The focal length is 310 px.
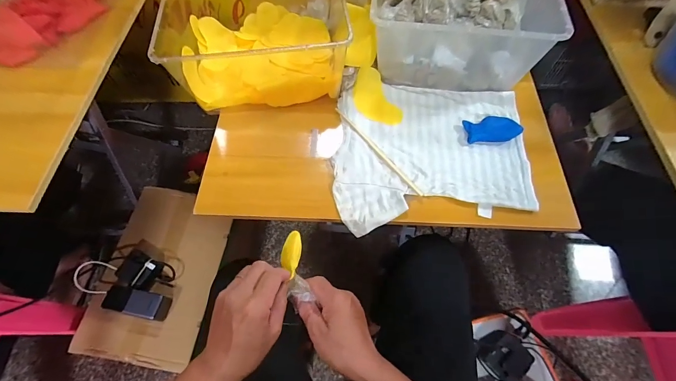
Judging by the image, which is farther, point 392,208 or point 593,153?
point 593,153

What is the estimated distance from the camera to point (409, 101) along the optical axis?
0.582m

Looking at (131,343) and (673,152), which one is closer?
(673,152)

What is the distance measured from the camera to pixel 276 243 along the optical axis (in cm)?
98.7

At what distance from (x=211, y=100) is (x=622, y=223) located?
94.2 centimetres

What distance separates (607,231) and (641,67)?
38.4cm

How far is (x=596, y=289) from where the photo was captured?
90.5cm

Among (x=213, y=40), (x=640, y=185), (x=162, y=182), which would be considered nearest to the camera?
(x=213, y=40)

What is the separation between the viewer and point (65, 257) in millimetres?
897

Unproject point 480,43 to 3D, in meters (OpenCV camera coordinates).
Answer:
(0.236, -0.244, 0.509)

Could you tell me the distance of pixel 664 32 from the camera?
55.6 cm

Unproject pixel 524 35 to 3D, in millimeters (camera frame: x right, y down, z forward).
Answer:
(289, -240, 475)

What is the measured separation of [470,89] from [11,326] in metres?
1.041

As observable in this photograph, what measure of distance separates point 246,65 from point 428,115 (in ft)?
1.180

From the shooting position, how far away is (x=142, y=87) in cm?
124.9

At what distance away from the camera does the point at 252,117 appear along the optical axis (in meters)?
0.575

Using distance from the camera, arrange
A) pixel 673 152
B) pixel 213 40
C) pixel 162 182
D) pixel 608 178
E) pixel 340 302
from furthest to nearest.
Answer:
pixel 162 182, pixel 608 178, pixel 213 40, pixel 673 152, pixel 340 302

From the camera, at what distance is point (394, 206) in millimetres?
478

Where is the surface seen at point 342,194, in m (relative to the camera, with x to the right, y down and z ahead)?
(0.007, 0.006, 0.494)

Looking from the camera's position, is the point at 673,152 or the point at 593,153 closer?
the point at 673,152

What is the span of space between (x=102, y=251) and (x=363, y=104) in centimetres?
97.0

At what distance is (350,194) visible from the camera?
493mm

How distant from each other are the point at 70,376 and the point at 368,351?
37.33 inches
